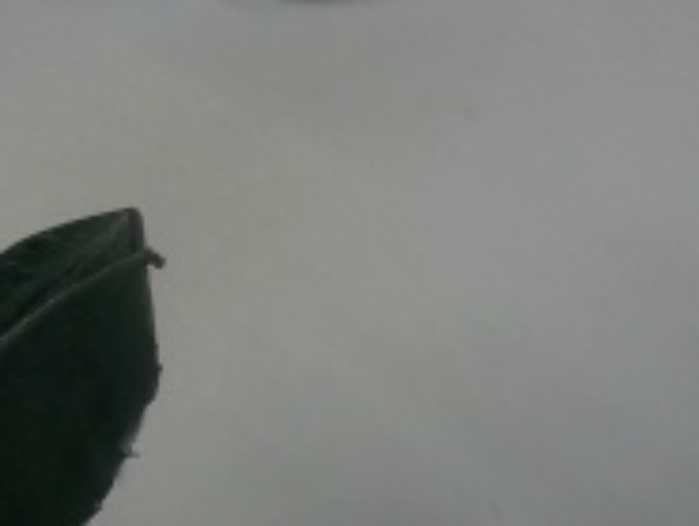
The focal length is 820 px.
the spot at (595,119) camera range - 0.240 m
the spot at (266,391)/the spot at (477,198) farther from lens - The spot at (477,198)
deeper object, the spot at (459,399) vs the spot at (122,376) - The spot at (459,399)
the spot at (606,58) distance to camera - 0.260 m
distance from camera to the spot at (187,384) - 0.204 m
